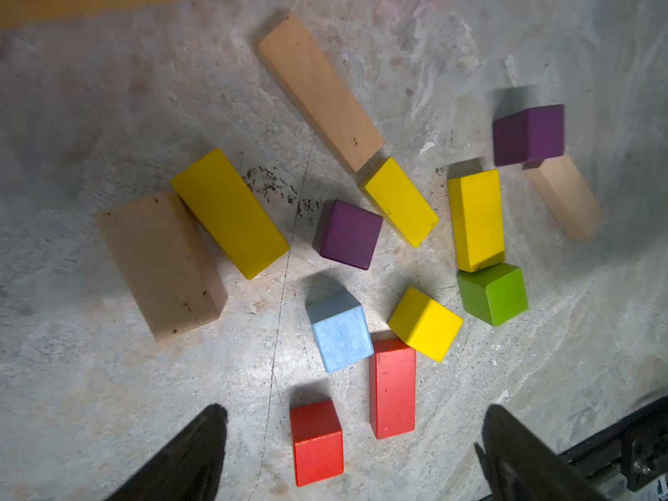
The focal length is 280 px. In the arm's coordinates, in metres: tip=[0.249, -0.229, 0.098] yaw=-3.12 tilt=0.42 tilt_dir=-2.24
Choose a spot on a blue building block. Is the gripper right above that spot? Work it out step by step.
Blue building block: at (337, 314)
Going straight down, the gripper lands at: (322, 335)
Offset right in the picture ~ 0.008 m
Offset up in the picture ~ 0.011 m
Picture right, in the arm's axes = (cos(yaw), sin(yaw)) = (cos(-3.12), sin(-3.12)) = (-1.000, -0.022)
Picture up, in the arm's axes = (-sin(yaw), cos(yaw)) = (0.022, -1.000)
Move = offset right * picture right + offset up * picture up = 0.008 * (-1.000, -0.022) + 0.011 * (0.022, -1.000) = (-0.008, -0.011) m
Target = tip + move = (0.249, -0.229) + (-0.008, -0.011) = (0.241, -0.240) m
Distance to move = sqrt((-0.008)**2 + (-0.011)**2) = 0.014 m
Lined up (within 0.02 m)? 0.014 < 0.02, so yes
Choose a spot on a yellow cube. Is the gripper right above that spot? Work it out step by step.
Yellow cube: at (212, 188)
Going straight down, the gripper lands at: (322, 335)
Offset right in the picture ~ -0.052 m
Offset up in the picture ~ 0.073 m
Picture right, in the arm's axes = (cos(yaw), sin(yaw)) = (cos(-3.12), sin(-3.12)) = (-1.000, -0.022)
Picture up, in the arm's axes = (-sin(yaw), cos(yaw)) = (0.022, -1.000)
Move = offset right * picture right + offset up * picture up = -0.052 * (-1.000, -0.022) + 0.073 * (0.022, -1.000) = (0.054, -0.072) m
Target = tip + move = (0.249, -0.229) + (0.054, -0.072) = (0.303, -0.301) m
Distance to move = sqrt(0.054**2 + (-0.072)**2) = 0.090 m
Lined up (within 0.02 m)? 0.090 >= 0.02, so no
